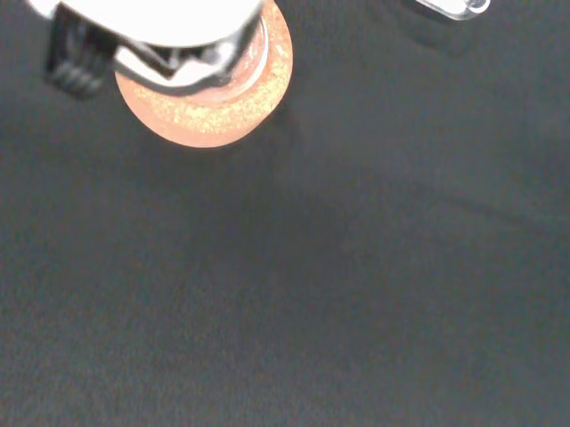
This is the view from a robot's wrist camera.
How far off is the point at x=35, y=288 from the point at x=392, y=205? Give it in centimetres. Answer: They're about 17.9 cm apart.
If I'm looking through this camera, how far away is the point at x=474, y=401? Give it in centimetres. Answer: Roughly 30.0 cm.
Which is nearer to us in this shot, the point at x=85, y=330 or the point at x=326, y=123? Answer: The point at x=85, y=330.
